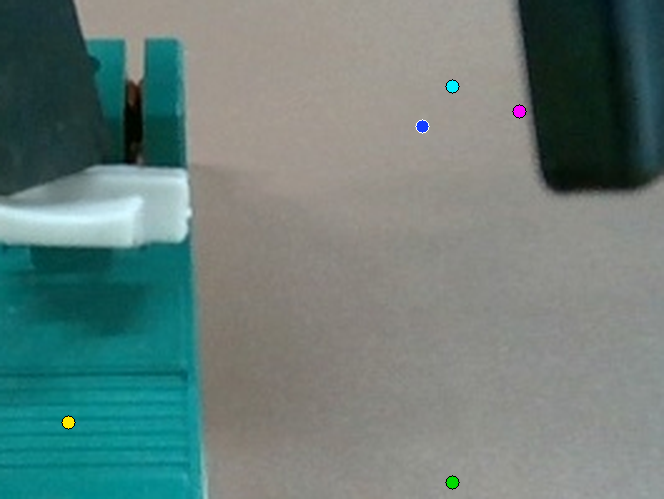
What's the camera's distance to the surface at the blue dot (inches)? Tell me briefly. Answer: Maybe 10.5 inches.
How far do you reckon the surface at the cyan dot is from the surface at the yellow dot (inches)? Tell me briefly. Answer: 6.7 inches or so.
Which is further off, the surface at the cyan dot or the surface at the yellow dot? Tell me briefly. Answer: The surface at the cyan dot is the more distant one.
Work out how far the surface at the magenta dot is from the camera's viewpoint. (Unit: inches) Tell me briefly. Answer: That's 10.8 inches.
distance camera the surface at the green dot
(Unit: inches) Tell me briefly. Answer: I'd say 7.2 inches.
